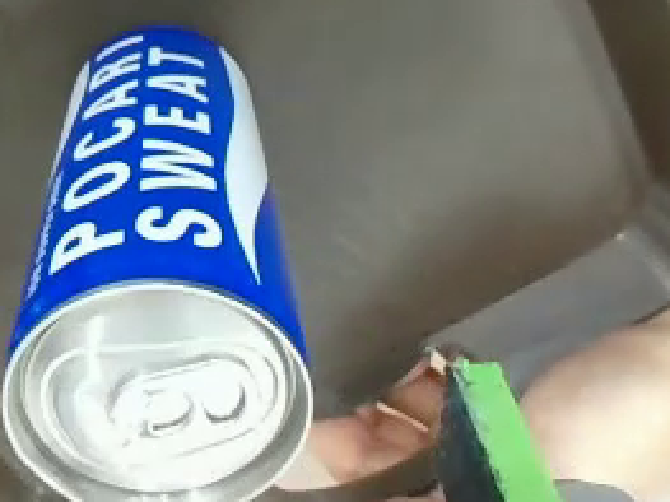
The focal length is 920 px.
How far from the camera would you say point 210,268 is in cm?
14.4

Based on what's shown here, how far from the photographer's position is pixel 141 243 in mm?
146

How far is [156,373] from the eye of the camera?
0.459 feet

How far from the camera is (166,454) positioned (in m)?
0.15
